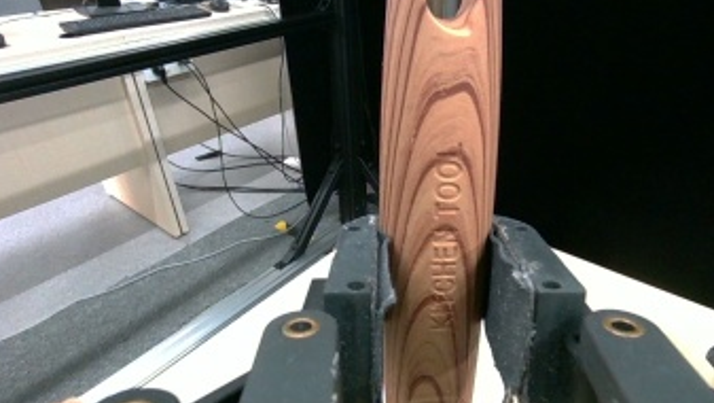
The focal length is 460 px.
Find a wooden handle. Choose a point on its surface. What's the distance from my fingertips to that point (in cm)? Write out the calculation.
Where the fingertips would meet: pixel (435, 251), depth ≈ 11.4 cm
Wooden handle: pixel (441, 51), depth ≈ 8.3 cm
Ahead = object depth - fingertip depth = 8.3 - 11.4 = -3.1 cm
Right of the fingertips ≈ -0.1 cm
Down from the fingertips ≈ -3.8 cm
Distance = √(ahead² + right² + down²) = √((-3.1)² + (-0.1)² + (-3.8)²) = 4.9 cm
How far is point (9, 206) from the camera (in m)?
1.098
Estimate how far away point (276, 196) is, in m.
1.692
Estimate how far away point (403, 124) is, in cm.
8.7
